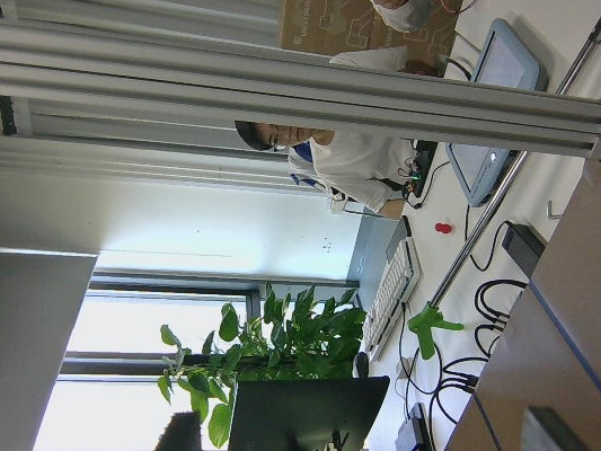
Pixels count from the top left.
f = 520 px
Out of the spot at pixel (581, 351) and the spot at pixel (516, 266), which one is the farther away? Use a full sentence.
=> Of the spot at pixel (581, 351) and the spot at pixel (516, 266), the one farther from the camera is the spot at pixel (516, 266).
please estimate depth for the spot at pixel (427, 390)
Use a full sentence.
=> The distance between the lens and the spot at pixel (427, 390) is 119.5 centimeters.
How far back from the lens is the spot at pixel (14, 61)? Use a full sentence.
=> The spot at pixel (14, 61) has a depth from the camera of 47.6 centimeters.
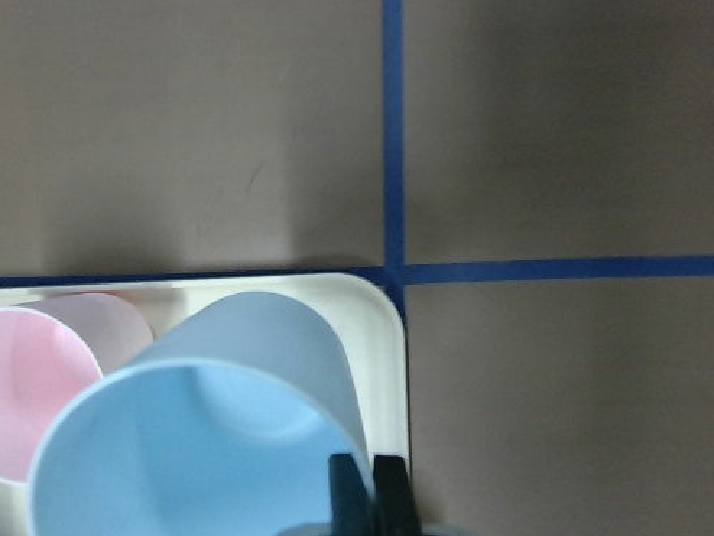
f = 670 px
Out of the spot at pixel (81, 211) and the spot at pixel (65, 480), which one is the farther away? Use a full sentence.
=> Of the spot at pixel (81, 211) and the spot at pixel (65, 480), the one farther from the camera is the spot at pixel (81, 211).
please estimate depth for the spot at pixel (3, 33)
Use a full sentence.
=> The distance between the lens and the spot at pixel (3, 33) is 32.9 centimeters.
How far back from the lens is the spot at pixel (442, 523)? Use a full sentence.
=> The spot at pixel (442, 523) has a depth from the camera of 36.0 centimeters.
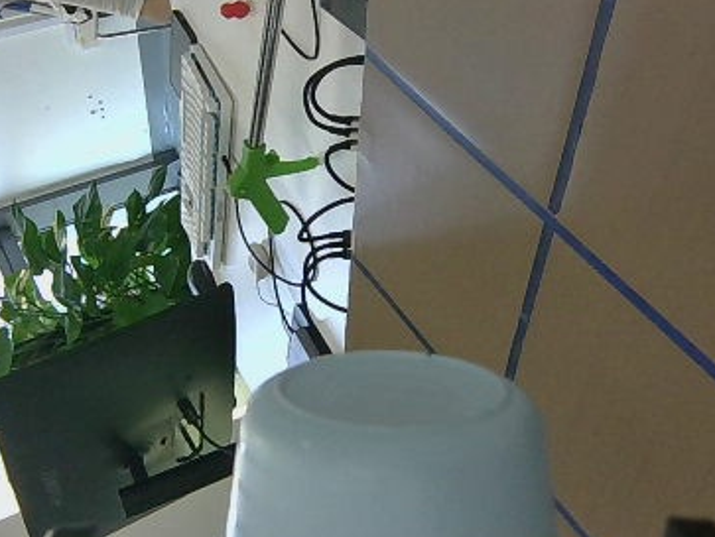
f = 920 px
Out of the spot at pixel (375, 490) and the spot at pixel (225, 372), which one is the farther away? Use a full sentence.
=> Of the spot at pixel (375, 490) and the spot at pixel (225, 372), the one farther from the camera is the spot at pixel (225, 372).
please estimate depth for the spot at pixel (392, 447)
Use a full sentence.
=> The distance between the lens and the spot at pixel (392, 447) is 15.5 centimeters.
How far back from the lens is the spot at pixel (130, 353)? Use a full sentence.
=> The spot at pixel (130, 353) has a depth from the camera of 109.8 centimeters.
